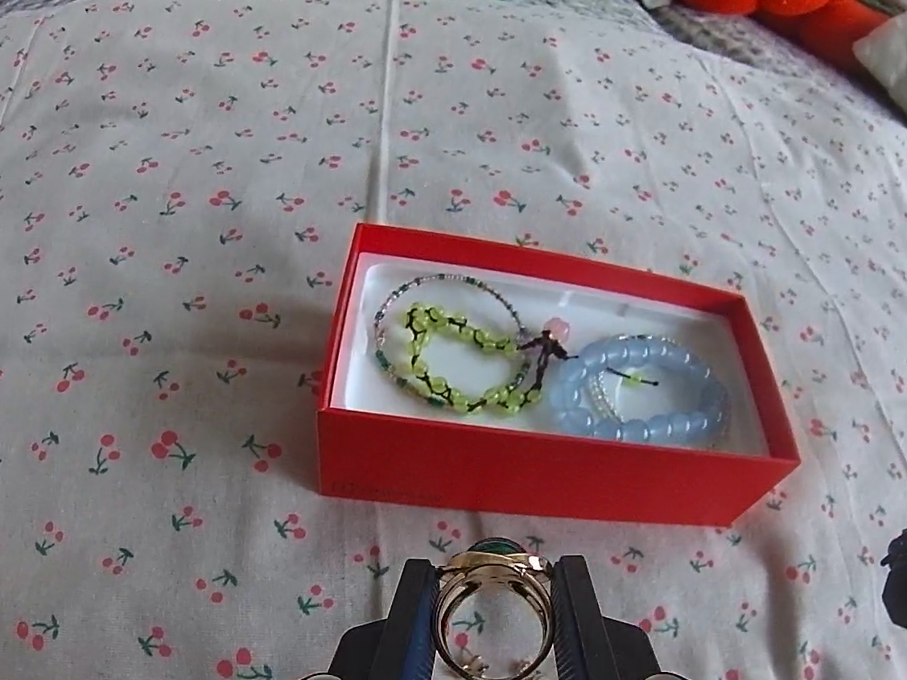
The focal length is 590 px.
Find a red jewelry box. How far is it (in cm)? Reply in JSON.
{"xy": [435, 458], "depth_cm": 19.6}
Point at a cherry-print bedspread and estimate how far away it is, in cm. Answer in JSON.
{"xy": [109, 200], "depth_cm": 26.5}
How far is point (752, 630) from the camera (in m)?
0.223
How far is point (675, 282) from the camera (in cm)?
25.2
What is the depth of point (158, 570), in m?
0.179
